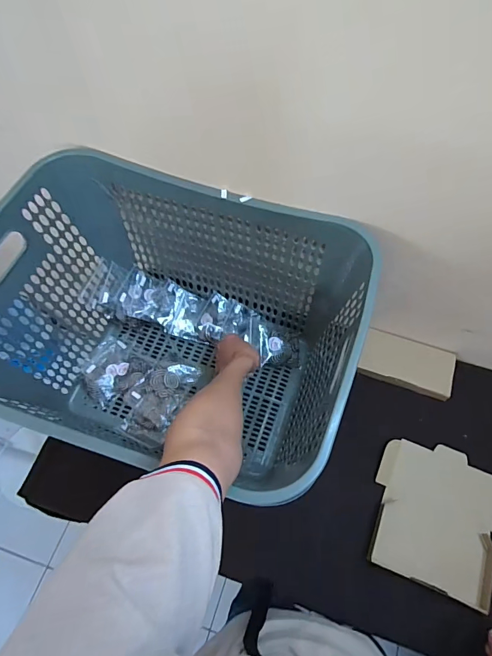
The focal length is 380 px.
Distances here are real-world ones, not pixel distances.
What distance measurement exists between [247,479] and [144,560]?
19.86 inches

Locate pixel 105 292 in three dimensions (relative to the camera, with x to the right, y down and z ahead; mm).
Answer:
(-294, -75, 836)

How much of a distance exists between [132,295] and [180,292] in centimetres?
9.9

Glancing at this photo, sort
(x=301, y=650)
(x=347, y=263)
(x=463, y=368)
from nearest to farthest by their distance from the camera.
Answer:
(x=301, y=650) → (x=347, y=263) → (x=463, y=368)

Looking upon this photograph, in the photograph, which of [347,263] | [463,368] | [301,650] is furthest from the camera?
[463,368]

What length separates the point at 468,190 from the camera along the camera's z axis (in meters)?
0.662

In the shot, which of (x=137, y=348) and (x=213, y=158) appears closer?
(x=213, y=158)

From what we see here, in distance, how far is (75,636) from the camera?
0.587 feet

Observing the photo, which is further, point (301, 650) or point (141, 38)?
point (141, 38)

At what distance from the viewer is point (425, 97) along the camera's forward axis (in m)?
0.669

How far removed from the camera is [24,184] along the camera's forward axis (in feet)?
2.035

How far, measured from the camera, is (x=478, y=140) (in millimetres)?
635

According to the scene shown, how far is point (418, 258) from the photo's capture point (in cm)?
71.7

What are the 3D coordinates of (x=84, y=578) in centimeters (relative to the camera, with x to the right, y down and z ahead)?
(-8.6, 13.6, 20.8)

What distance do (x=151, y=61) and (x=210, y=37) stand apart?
0.351ft

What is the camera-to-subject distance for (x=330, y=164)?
0.754 meters

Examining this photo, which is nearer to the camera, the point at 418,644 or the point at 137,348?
the point at 418,644

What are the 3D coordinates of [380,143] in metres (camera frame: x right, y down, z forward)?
(0.257, -0.348, 0.718)

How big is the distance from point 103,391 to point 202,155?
514 millimetres

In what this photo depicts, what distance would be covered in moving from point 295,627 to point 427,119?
83.0 centimetres

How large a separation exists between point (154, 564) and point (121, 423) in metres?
0.595

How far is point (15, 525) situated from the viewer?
156.4 centimetres

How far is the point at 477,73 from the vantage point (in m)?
0.615
